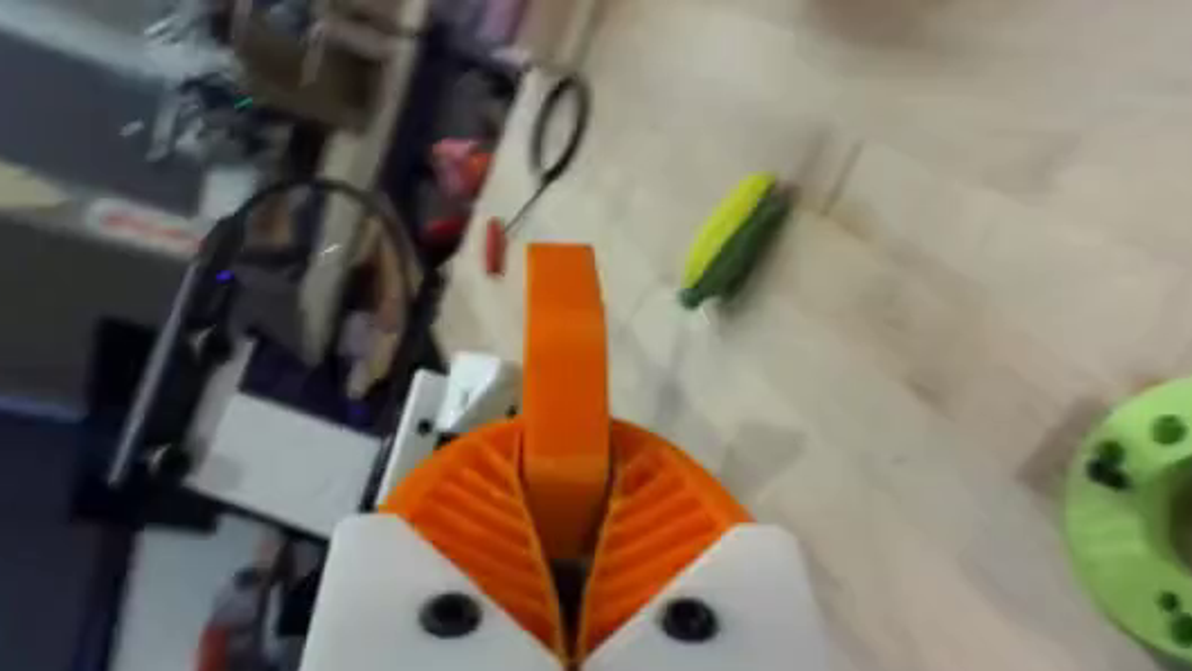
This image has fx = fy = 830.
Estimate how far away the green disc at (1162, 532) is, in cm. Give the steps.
Real size ≈ 8.3 cm
Endpoints: (1162, 383), (1162, 651)
Size in pixels = 651 - 383 = 268 px
Depth = focal length · real size / size in pixels = 830 · 8.3 / 268 = 25.7 cm
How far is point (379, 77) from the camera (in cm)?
216.8
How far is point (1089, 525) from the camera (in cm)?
27.4
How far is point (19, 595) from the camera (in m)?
2.328
